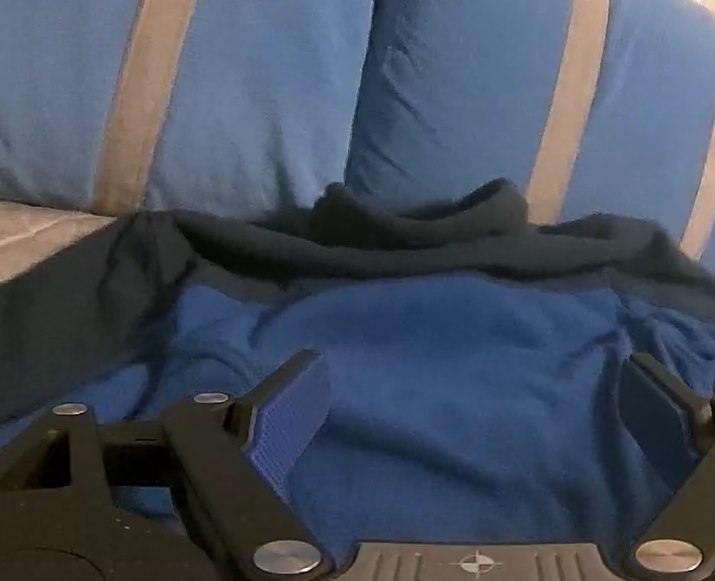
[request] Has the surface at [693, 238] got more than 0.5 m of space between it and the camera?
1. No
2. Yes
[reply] 2
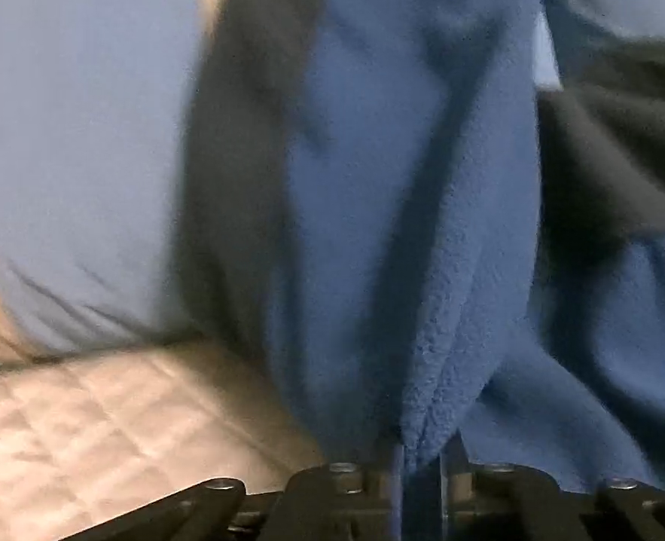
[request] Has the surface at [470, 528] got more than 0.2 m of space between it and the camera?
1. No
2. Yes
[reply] 1
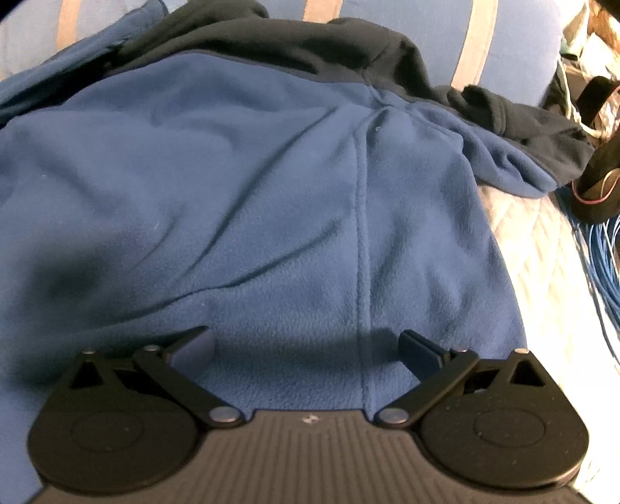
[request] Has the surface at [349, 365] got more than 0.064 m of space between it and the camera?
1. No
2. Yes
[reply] 2
